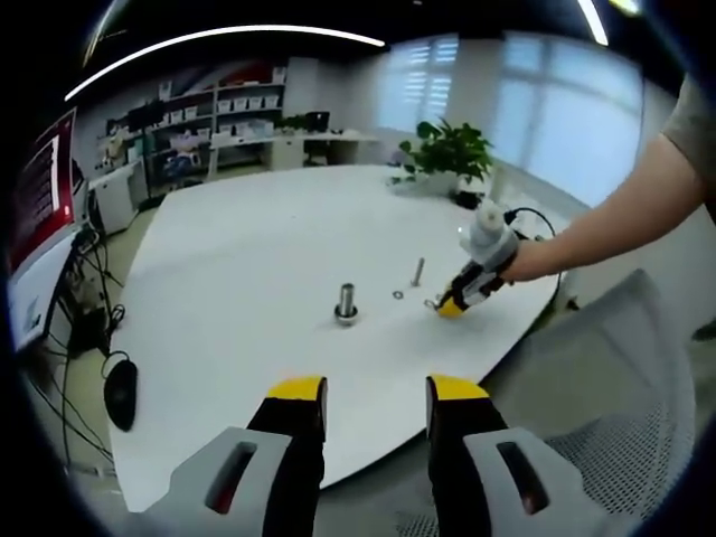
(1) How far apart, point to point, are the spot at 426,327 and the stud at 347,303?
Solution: 0.14 m
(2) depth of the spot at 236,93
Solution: 3.21 m
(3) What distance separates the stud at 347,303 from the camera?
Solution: 0.34 m
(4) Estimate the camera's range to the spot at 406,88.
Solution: 2.91 m
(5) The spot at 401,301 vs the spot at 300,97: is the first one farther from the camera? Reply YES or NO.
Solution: NO
